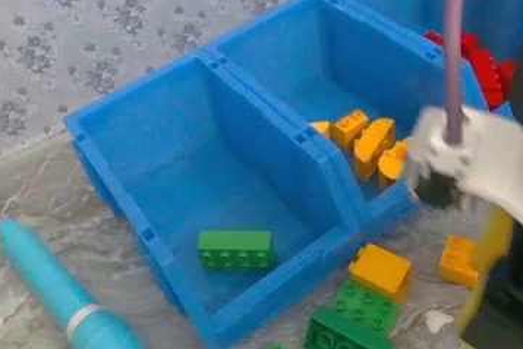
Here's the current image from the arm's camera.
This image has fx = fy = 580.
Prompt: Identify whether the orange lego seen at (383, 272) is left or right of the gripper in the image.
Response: Right, I think.

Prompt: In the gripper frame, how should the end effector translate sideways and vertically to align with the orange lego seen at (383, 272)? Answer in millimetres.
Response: Shift 92 millimetres right and 255 millimetres down.

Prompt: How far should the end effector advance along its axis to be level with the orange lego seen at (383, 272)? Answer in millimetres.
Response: About 285 millimetres, forward only.

